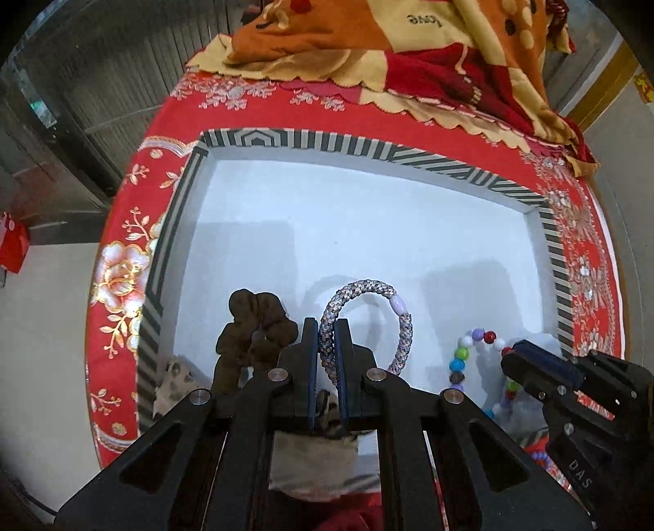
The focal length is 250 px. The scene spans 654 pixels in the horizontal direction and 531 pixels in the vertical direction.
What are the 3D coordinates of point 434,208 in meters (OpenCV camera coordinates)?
(0.093, -0.049, 0.192)

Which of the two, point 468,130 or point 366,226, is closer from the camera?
point 366,226

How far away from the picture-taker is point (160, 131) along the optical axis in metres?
0.187

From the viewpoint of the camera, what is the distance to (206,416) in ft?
0.192

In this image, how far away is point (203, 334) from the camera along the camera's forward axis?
14.9 centimetres

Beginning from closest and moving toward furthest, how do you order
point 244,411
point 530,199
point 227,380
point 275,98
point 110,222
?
1. point 244,411
2. point 227,380
3. point 110,222
4. point 530,199
5. point 275,98

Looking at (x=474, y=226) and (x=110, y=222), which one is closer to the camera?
(x=110, y=222)

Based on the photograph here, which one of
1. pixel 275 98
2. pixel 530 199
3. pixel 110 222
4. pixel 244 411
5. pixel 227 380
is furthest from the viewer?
pixel 275 98

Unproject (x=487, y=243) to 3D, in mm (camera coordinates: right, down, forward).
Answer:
(146, -21, 189)

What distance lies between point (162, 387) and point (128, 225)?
13.0 cm

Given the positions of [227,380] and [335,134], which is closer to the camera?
[227,380]

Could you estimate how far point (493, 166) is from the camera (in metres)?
0.230

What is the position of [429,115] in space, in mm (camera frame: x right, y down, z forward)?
(122, -174, 234)

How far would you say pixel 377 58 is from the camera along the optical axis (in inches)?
8.62

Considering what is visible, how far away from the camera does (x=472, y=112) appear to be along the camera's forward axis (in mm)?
251

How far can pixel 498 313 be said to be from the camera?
0.562ft

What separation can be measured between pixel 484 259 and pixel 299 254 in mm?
154

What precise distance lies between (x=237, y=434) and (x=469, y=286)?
0.612ft

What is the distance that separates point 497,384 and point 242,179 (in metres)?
0.265

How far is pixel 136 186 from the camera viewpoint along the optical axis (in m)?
0.166

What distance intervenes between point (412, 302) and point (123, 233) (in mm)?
228

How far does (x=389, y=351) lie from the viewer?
0.156 metres

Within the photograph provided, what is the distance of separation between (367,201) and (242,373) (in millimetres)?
149
